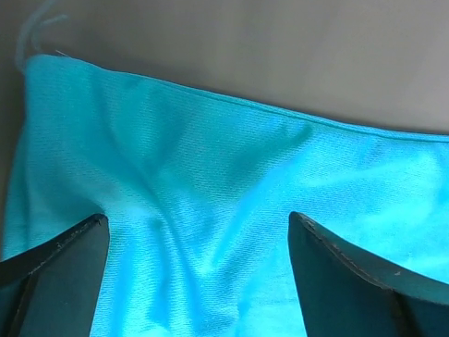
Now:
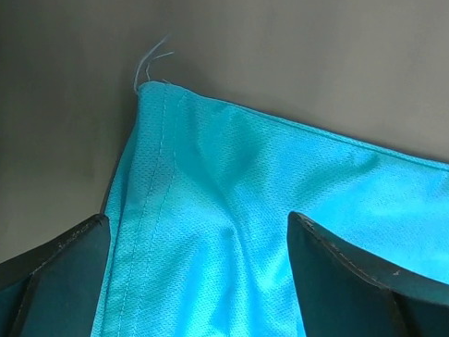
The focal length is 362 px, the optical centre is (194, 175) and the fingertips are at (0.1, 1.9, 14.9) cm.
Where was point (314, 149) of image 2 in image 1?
[244, 123]
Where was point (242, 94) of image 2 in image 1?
[157, 65]
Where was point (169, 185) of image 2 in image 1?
[81, 180]
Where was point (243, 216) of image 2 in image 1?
[172, 203]
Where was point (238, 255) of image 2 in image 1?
[171, 247]
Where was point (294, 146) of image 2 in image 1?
[222, 122]
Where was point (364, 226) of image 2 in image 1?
[299, 198]
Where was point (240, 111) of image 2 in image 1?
[158, 86]
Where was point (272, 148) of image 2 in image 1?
[197, 126]
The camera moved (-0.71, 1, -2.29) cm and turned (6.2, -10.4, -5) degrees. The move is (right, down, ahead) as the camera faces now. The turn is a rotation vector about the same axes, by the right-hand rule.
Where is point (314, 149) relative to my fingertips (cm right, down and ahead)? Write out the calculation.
Match in image 1: (244, 123)
Lens distortion: small
Corrected for the turn = (244, 123) rotated by (-6.2, 10.4, 5) degrees = (315, 169)
Parallax in y = 169 − 149 = 20 px
Pixels from centre = 169 − 175 = -6 px
Depth = (focal length × move down − pixels from centre × move ahead) ÷ parallax = (362 × 1 − (-6) × (-2.29)) ÷ 20 = (362 − 13.74) ÷ 20 = 348.26 ÷ 20 = 17.4 cm
Right of the camera = (x − centre x) × depth ÷ focal length = (314 − 194) × 17.4 ÷ 362 = 5.8 cm
Down from the camera = (y − centre y) × depth ÷ focal length = (149 − 175) × 17.4 ÷ 362 = -1.2 cm
From the fingertips = (right, down, depth) − fingertips = (5.8, -1.2, 17.4) − (0.1, 1.9, 14.9) = (5.7, -3.1, 2.5) cm
Is that point where the fingertips would close? no
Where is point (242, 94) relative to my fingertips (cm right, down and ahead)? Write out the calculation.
Match in image 1: (157, 65)
Lens distortion: small
Corrected for the turn = (157, 65) rotated by (-6.2, 10.4, 5) degrees = (231, 107)
Parallax in y = 107 − 94 = 13 px
Pixels from centre = 107 − 175 = -68 px
Depth = (focal length × move down − pixels from centre × move ahead) ÷ parallax = (362 × 1 − (-68) × (-2.29)) ÷ 13 = (362 − 155.72) ÷ 13 = 206.28 ÷ 13 = 15.9 cm
Right of the camera = (x − centre x) × depth ÷ focal length = (242 − 194) × 15.9 ÷ 362 = 2.1 cm
Down from the camera = (y − centre y) × depth ÷ focal length = (94 − 175) × 15.9 ÷ 362 = -3.6 cm
From the fingertips = (right, down, depth) − fingertips = (2.1, -3.6, 15.9) − (0.1, 1.9, 14.9) = (2.0, -5.5, 1.0) cm
Is that point where the fingertips would close? no
